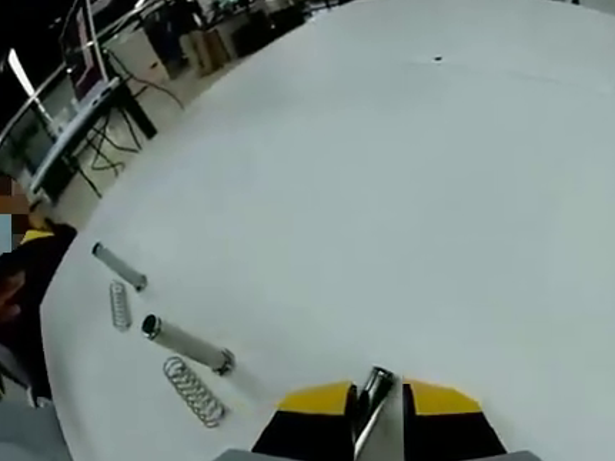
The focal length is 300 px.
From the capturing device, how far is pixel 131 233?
324 mm

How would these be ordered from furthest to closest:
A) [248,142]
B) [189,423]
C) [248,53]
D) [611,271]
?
[248,53]
[248,142]
[189,423]
[611,271]

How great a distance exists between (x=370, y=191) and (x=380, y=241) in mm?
43

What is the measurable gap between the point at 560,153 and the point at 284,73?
0.42 m

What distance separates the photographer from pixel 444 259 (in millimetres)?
147

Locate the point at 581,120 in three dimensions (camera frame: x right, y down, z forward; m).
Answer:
(0.222, -0.103, 0.164)

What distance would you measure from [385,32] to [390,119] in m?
0.34

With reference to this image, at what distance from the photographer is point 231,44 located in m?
4.11

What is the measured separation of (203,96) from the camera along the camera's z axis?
0.57 meters

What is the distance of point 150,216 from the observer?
32.5 cm

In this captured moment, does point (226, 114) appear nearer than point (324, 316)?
No

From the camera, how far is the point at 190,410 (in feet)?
0.50

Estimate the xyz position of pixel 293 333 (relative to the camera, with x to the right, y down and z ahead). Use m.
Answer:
(-0.009, 0.055, 0.158)

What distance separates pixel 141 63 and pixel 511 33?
5.29 metres

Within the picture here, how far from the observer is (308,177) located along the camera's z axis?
0.778 ft

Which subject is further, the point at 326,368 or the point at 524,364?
the point at 326,368

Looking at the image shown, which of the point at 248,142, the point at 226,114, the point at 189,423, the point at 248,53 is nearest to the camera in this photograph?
the point at 189,423

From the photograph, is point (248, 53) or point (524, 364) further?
point (248, 53)

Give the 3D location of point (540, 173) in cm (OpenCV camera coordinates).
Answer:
(14.8, -4.2, 15.2)

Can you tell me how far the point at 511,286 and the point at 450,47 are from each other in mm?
358

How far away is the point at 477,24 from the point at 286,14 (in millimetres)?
4921

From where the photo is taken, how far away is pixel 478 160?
18.0 cm

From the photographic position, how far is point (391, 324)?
13.7 centimetres
